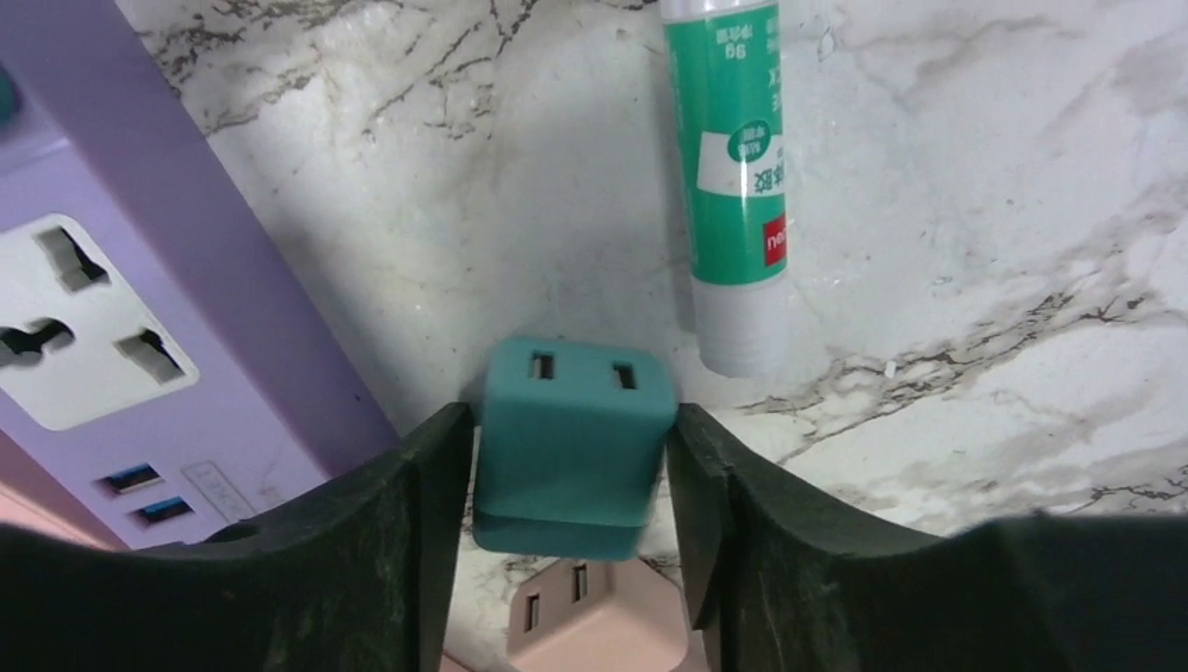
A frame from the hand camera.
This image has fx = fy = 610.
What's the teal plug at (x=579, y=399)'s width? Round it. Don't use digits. Four centimetres
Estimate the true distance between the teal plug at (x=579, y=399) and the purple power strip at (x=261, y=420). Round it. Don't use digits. Six centimetres
